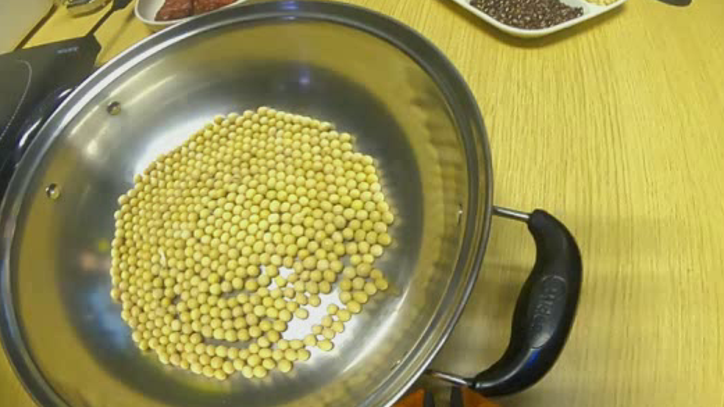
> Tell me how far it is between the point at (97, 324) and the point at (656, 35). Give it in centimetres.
It's about 46.5 cm.
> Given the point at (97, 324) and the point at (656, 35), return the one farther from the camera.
It would be the point at (656, 35).
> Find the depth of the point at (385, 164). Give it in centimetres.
The point at (385, 164) sits about 23.4 cm away.
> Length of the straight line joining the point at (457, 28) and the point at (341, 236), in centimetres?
Straight line: 21.9 cm.
